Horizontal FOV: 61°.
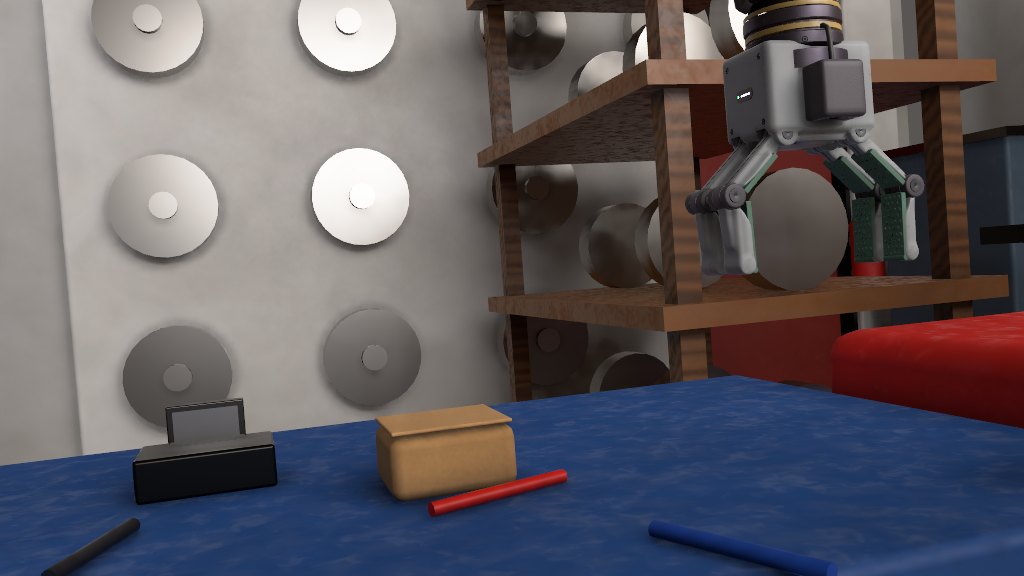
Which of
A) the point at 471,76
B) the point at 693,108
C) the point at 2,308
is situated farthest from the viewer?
the point at 471,76

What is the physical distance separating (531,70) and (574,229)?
0.769 meters

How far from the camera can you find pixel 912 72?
2.322 meters

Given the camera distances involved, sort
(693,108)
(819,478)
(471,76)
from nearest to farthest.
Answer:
(819,478), (693,108), (471,76)

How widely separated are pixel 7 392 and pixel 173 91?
1.406 m

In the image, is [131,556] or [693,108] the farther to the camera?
[693,108]

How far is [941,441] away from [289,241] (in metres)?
3.095

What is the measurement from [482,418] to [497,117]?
8.683 feet

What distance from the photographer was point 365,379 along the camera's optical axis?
3.766m

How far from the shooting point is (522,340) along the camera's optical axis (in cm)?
357.2

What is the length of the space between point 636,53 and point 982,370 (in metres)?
1.895

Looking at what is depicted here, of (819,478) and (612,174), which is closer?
(819,478)

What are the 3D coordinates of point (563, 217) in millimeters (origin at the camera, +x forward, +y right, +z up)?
(4034, 240, 328)

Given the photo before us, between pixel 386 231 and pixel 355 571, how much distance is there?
308.7cm

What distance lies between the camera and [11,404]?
11.611ft

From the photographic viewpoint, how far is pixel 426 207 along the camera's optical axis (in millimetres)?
3943

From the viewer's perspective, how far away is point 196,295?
3.653 m

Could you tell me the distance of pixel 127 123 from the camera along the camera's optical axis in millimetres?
3571

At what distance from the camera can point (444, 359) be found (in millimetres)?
3972

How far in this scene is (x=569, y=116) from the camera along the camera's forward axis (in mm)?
2589

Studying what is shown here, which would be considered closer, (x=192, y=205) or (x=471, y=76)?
(x=192, y=205)

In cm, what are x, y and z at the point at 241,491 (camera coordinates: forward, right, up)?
(109.9, -34.3, -25.8)

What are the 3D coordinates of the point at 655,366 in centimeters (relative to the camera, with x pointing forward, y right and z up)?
(348.2, 57.7, -31.5)
